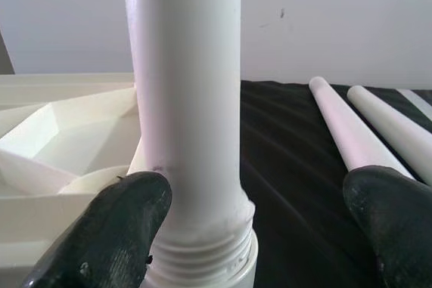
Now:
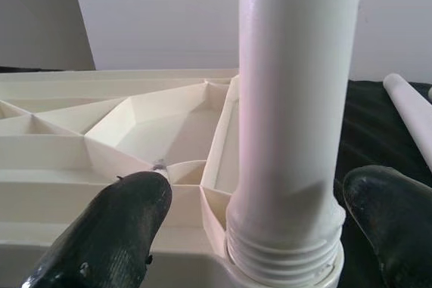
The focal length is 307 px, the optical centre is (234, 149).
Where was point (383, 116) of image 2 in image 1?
[308, 116]
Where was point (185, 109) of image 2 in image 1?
[114, 115]
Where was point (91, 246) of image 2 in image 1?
on the gripper
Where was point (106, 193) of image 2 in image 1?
on the gripper
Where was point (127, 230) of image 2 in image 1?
on the gripper
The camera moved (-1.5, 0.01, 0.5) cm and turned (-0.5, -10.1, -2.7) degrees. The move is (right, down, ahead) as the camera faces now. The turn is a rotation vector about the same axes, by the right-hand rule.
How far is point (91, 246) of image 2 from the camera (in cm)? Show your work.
Match in image 1: it moves with the camera, so can't triangulate
Depth by eye ≈ 6.2 cm
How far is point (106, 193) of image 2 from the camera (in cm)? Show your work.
Match in image 1: it moves with the camera, so can't triangulate
Depth by eye ≈ 7.8 cm
